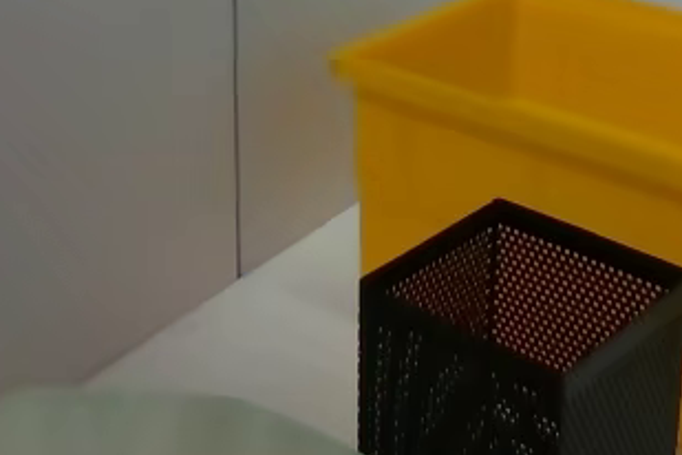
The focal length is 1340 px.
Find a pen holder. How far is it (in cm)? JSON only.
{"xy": [528, 400], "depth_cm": 36.0}
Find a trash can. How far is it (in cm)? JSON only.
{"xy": [649, 160], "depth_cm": 45.8}
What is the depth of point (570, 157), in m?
0.48
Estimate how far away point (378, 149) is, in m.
0.55
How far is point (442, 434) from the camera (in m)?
0.39
